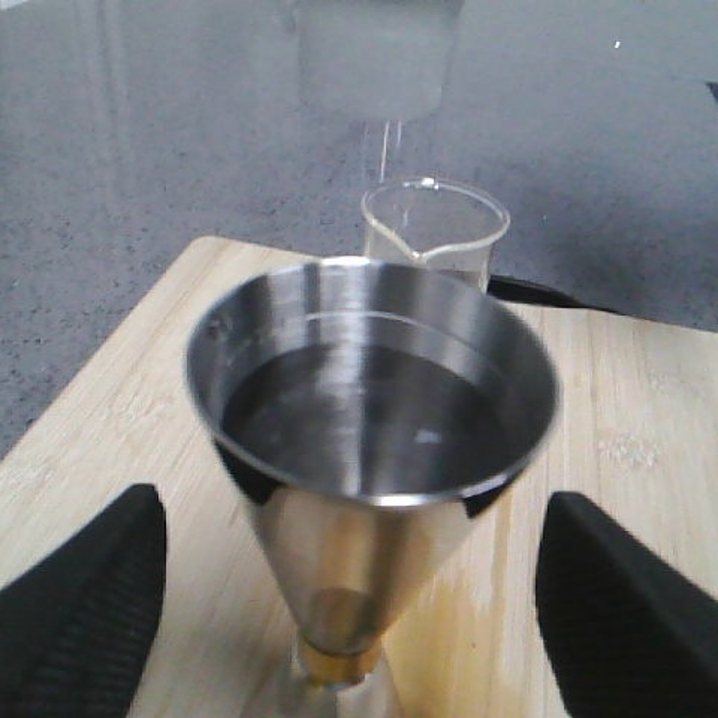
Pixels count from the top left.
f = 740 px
finger-to-jigger gap ... 2.5 centimeters.
